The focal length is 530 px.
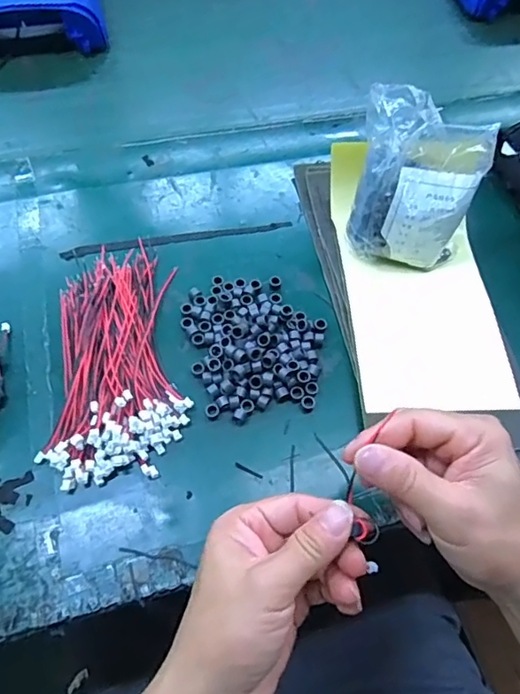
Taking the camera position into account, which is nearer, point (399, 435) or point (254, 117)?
point (399, 435)

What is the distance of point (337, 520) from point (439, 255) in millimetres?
264

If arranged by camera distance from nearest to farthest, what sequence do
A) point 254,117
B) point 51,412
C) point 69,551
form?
point 69,551, point 51,412, point 254,117

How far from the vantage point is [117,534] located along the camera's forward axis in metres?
0.353

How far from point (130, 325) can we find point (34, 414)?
9.4 centimetres

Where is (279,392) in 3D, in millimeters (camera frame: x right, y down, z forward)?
(15, 33, 397)

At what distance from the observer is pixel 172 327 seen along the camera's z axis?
1.398ft

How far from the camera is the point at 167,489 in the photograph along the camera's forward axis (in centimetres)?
36.7

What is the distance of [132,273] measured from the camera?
0.437 metres

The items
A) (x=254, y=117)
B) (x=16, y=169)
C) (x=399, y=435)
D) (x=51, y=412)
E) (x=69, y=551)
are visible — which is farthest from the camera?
(x=254, y=117)

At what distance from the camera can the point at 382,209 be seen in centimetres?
41.0

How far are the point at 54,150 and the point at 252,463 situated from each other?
0.354 metres

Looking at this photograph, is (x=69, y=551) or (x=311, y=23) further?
(x=311, y=23)

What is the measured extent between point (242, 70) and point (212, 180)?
0.172 meters

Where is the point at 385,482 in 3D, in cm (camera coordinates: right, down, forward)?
(6.3, 6.7, 26.8)

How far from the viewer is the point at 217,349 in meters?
0.402

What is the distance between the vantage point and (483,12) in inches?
24.88

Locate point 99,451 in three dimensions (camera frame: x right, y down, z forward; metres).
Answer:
(-0.108, 0.070, 0.364)

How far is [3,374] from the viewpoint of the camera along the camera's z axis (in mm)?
399

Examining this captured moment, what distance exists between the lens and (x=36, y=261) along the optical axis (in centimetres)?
44.6

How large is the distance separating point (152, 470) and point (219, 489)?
47 millimetres

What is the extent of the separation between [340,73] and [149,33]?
0.227m

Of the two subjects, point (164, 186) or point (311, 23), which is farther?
point (311, 23)
